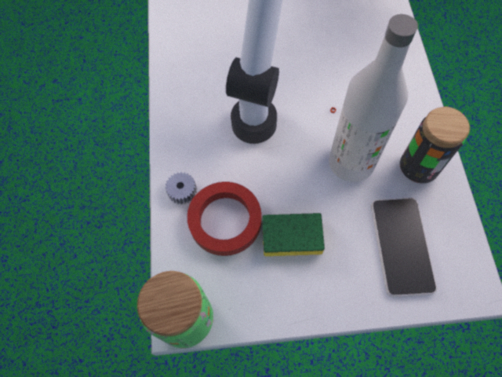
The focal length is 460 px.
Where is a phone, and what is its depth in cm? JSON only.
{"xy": [403, 248], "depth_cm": 67.7}
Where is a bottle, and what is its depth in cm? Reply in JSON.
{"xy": [372, 105], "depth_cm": 55.5}
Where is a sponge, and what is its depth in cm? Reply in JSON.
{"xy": [292, 234], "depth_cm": 67.1}
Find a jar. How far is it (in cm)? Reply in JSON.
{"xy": [175, 309], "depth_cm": 53.6}
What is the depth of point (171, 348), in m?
0.635
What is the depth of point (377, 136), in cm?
60.4
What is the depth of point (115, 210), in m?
1.718
